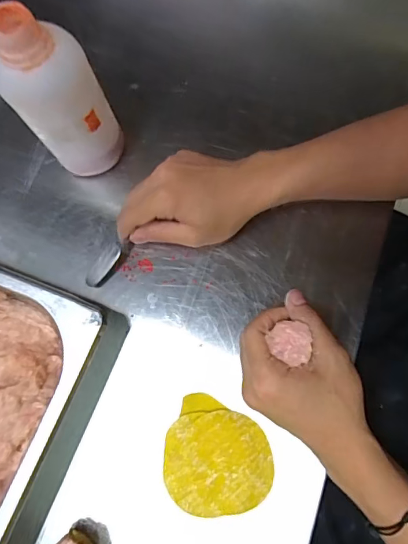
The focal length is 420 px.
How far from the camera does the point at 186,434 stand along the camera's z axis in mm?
388

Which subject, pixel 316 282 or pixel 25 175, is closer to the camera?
pixel 316 282

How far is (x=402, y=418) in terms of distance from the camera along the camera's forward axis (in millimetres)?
414

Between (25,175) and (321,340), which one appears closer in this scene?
(321,340)

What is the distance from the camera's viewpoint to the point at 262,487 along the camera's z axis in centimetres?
37.9

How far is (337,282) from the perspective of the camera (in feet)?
1.357

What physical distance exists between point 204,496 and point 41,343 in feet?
0.625

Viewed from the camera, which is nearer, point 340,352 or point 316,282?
point 340,352

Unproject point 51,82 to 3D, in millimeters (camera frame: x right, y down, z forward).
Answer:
(-123, -153, 336)

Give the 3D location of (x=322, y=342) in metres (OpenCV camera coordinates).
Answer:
(0.095, 0.056, 0.343)

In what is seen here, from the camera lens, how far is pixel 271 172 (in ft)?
1.198

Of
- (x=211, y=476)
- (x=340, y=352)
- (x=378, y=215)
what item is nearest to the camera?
(x=340, y=352)

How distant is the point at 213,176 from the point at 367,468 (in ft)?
0.858

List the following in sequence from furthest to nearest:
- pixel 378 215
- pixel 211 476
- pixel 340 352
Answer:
1. pixel 378 215
2. pixel 211 476
3. pixel 340 352

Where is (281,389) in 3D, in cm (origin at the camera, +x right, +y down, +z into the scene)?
(5.9, 8.8, 32.6)

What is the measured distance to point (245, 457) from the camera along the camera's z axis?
0.383 metres

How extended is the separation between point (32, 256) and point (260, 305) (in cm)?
23.6

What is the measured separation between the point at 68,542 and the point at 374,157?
41.0 cm

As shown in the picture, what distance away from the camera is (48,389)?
14.49 inches

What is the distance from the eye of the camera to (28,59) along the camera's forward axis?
290mm

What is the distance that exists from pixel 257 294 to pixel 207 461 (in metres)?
0.153

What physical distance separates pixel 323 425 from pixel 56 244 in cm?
30.0

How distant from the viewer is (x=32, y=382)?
363 mm
